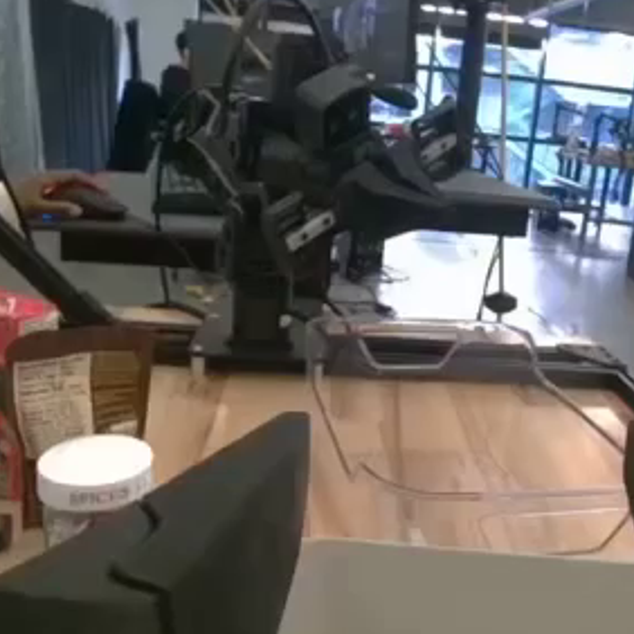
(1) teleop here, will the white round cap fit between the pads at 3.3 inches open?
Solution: Yes
